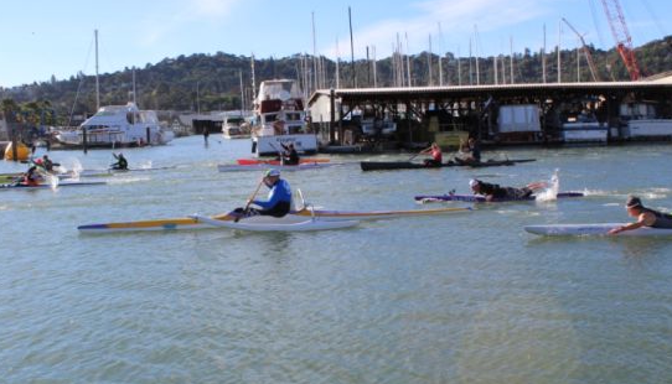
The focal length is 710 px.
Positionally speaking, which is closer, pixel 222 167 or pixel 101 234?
pixel 101 234

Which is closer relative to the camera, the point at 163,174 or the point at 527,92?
the point at 163,174

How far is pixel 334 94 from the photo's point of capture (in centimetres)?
5115

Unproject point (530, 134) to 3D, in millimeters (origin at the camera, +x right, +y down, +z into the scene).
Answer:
(14337, -4268, 52777)

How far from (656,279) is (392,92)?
37.6 meters

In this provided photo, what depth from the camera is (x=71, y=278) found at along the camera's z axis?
13.9 m

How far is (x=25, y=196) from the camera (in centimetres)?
2826

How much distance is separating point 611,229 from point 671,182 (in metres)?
13.3

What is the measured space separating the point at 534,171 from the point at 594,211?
13.0 m

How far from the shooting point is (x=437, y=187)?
27029 mm

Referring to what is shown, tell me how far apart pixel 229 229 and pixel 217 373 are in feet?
31.6

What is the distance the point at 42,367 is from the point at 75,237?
9999 millimetres

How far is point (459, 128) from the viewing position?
55.1m

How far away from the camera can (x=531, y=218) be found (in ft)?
62.7

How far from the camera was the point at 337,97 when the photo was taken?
2055 inches

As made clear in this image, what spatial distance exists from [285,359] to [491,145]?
4500 cm

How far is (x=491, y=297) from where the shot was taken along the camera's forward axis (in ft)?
37.9

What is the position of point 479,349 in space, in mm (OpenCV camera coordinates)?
(1848, 2043, 9200)

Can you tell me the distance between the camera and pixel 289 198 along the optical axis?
57.8 feet

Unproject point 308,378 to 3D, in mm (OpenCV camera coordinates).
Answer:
(-338, 2253, 8513)

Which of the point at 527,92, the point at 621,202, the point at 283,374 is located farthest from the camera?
the point at 527,92

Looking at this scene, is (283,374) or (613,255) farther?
(613,255)

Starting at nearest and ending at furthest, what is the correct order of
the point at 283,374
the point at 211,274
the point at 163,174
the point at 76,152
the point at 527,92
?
1. the point at 283,374
2. the point at 211,274
3. the point at 163,174
4. the point at 527,92
5. the point at 76,152
